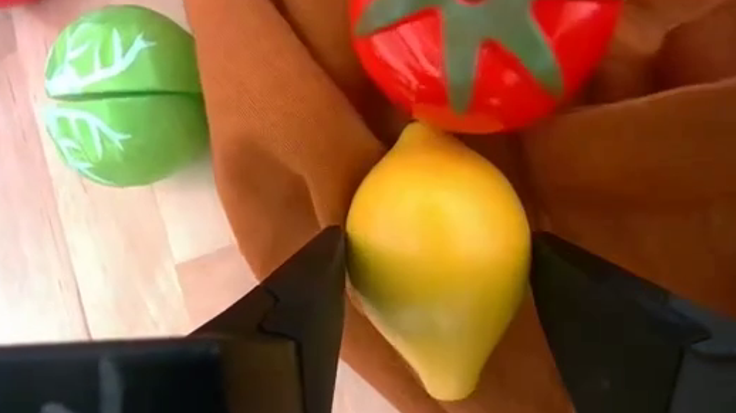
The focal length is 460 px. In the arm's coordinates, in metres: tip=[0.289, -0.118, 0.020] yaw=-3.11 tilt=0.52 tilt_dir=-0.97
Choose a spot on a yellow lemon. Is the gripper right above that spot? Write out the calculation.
Yellow lemon: pixel (438, 247)
Going straight down, the gripper lands at: (438, 249)
Error right in the picture ≈ 0.004 m
Error up in the picture ≈ 0.002 m
Picture right, in the arm's axes = (cos(yaw), sin(yaw)) = (cos(-3.11), sin(-3.11)) = (-1.000, -0.032)
Picture up, in the arm's axes = (-sin(yaw), cos(yaw)) = (0.032, -1.000)
Move = error right · picture right + error up · picture up = 0.004 · (-1.000, -0.032) + 0.002 · (0.032, -1.000) = (-0.004, -0.002) m
New position = tip + move = (0.289, -0.118) + (-0.004, -0.002) = (0.285, -0.120) m
Distance to move = √((-0.004)² + (-0.002)²) = 0.004 m
Lined up (within 0.02 m)? 0.004 < 0.02, so yes
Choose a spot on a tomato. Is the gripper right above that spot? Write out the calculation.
Tomato: pixel (482, 12)
Going straight down, the gripper lands at: (438, 249)
Error right in the picture ≈ 0.014 m
Error up in the picture ≈ 0.042 m
Picture right, in the arm's axes = (cos(yaw), sin(yaw)) = (cos(-3.11), sin(-3.11)) = (-1.000, -0.032)
Picture up, in the arm's axes = (-sin(yaw), cos(yaw)) = (0.032, -1.000)
Move = error right · picture right + error up · picture up = 0.014 · (-1.000, -0.032) + 0.042 · (0.032, -1.000) = (-0.013, -0.042) m
New position = tip + move = (0.289, -0.118) + (-0.013, -0.042) = (0.276, -0.160) m
Distance to move = √((-0.013)² + (-0.042)²) = 0.044 m
Lined up (within 0.02 m)? 0.044 ≥ 0.02, so no
